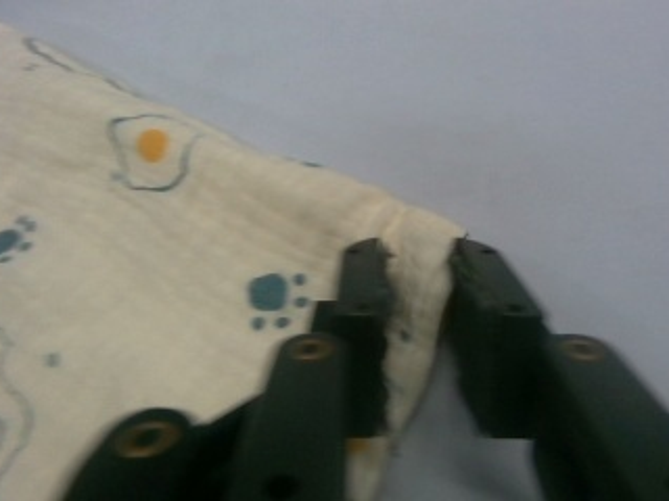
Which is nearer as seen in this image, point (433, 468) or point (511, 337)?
point (511, 337)

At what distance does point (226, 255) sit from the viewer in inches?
4.21

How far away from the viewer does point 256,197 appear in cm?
11.0

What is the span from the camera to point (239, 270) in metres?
0.104

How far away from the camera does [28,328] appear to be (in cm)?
11.0

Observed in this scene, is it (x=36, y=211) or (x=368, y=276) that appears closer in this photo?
(x=368, y=276)

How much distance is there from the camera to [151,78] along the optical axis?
0.182 metres

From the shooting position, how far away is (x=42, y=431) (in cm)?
9.7

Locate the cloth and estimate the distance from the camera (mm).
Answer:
(145, 272), 112 mm

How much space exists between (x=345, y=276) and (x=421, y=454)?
4.5 centimetres

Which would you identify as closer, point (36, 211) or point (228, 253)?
point (228, 253)

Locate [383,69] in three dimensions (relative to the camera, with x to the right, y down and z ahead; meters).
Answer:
(0.018, -0.064, 0.160)

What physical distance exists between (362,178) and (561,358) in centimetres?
8.7

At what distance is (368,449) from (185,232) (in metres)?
0.067

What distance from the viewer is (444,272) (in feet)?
0.297

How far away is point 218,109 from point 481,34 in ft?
0.324

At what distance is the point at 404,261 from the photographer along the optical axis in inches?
3.69

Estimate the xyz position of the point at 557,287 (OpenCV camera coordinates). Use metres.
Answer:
(0.056, 0.009, 0.110)
